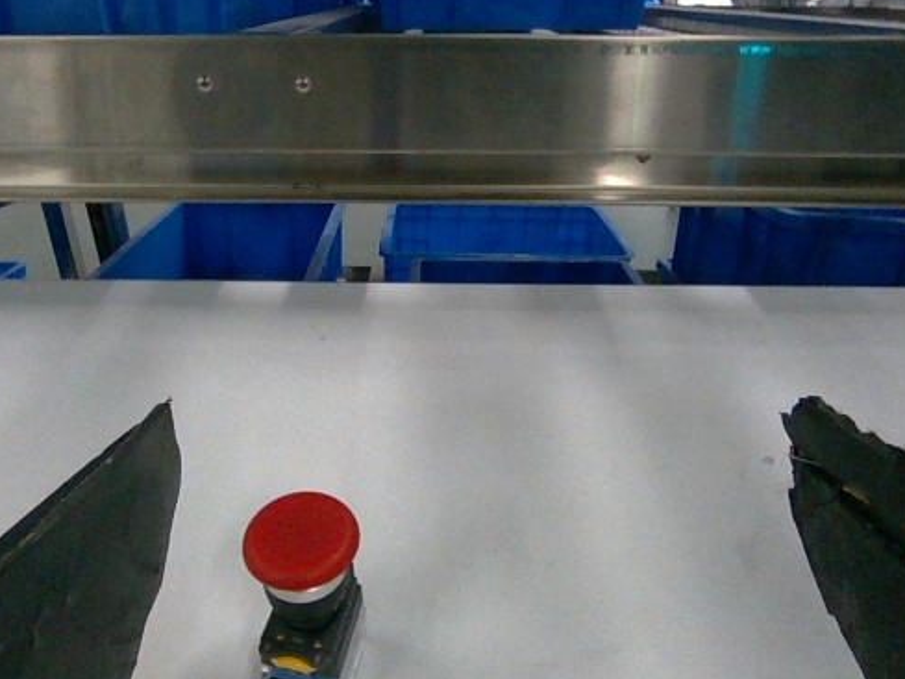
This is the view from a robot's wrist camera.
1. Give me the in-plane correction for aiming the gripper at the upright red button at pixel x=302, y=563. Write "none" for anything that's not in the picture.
4.3 cm to the left, then 12.2 cm down.
